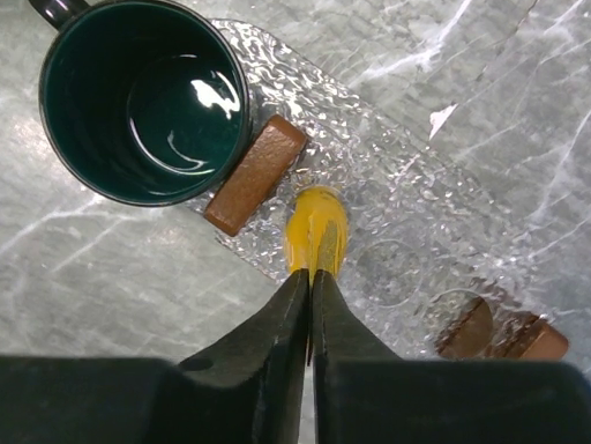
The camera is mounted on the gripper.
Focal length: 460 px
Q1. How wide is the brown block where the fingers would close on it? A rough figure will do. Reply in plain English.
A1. To fit around the brown block, the fingers should spread 19 millimetres.

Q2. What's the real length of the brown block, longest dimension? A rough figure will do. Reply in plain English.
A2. Measured along its longest side, the brown block is about 59 millimetres.

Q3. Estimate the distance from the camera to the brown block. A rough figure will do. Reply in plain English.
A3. The camera sees the brown block at a depth of 207 millimetres.

